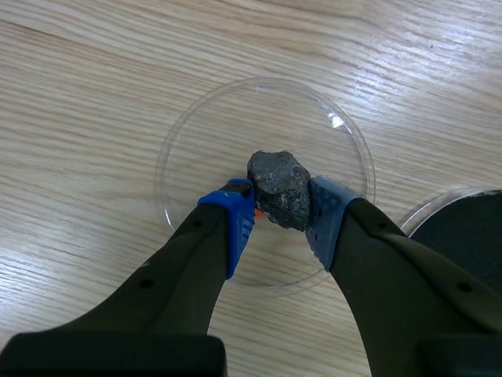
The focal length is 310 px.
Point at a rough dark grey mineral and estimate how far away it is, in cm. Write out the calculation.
Pixel: (281, 181)
Opposite edges: (277, 223), (279, 152)
Span in the image = √((279 - 277)² + (223 - 152)²) = 71 px
Actual span ≈ 3.3 cm
Distance from the camera = focal length × actual span / span in the image = 310 × 3.3 / 71 = 14.4 cm
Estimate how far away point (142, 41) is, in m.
0.140
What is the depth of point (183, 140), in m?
0.143
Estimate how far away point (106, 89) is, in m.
0.142
